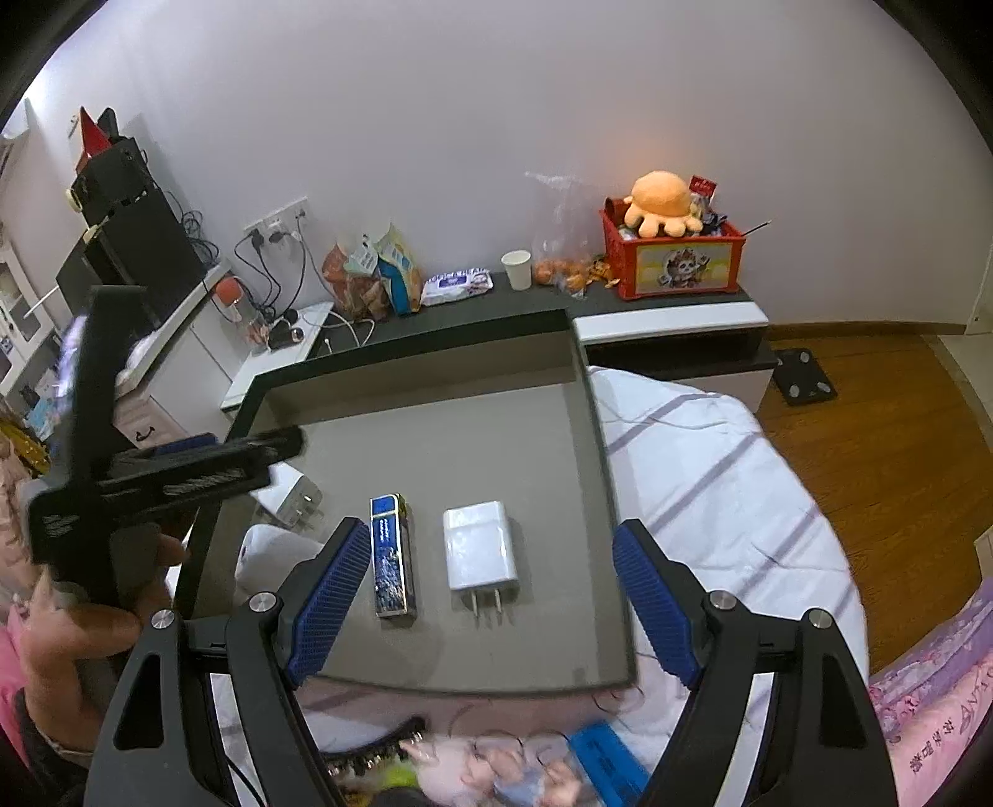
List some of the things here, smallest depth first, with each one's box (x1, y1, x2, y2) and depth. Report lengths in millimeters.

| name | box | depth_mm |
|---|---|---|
| white power adapter | [443, 501, 518, 617] | 196 |
| gray rectangular tray | [179, 312, 634, 695] | 286 |
| orange octopus plush | [624, 171, 703, 238] | 684 |
| red storage box | [600, 199, 746, 300] | 767 |
| clear plastic bag | [525, 172, 602, 297] | 887 |
| white paper cup | [501, 250, 532, 291] | 901 |
| blue snack bag | [375, 224, 423, 315] | 909 |
| white wipes package | [421, 268, 493, 306] | 977 |
| black bathroom scale | [773, 347, 837, 406] | 1022 |

